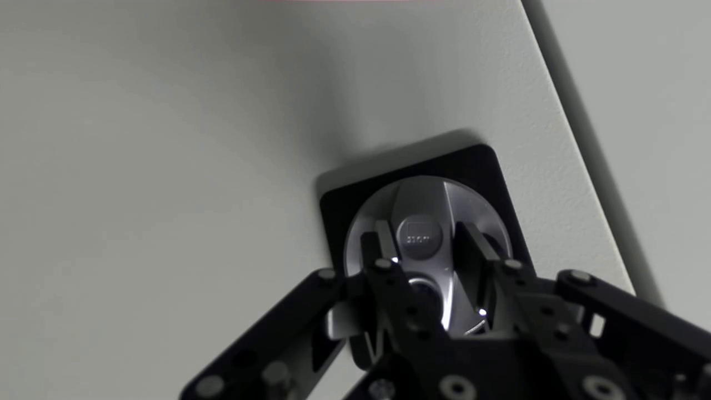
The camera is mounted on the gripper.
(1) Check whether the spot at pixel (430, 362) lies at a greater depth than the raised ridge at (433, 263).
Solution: No
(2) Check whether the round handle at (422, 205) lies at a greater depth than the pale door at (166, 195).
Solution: No
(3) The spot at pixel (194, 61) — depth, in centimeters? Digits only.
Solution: 24.0
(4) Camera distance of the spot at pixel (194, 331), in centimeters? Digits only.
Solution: 21.6
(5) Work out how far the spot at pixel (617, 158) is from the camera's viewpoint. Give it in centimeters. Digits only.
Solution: 16.9
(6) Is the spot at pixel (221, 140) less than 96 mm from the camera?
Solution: No
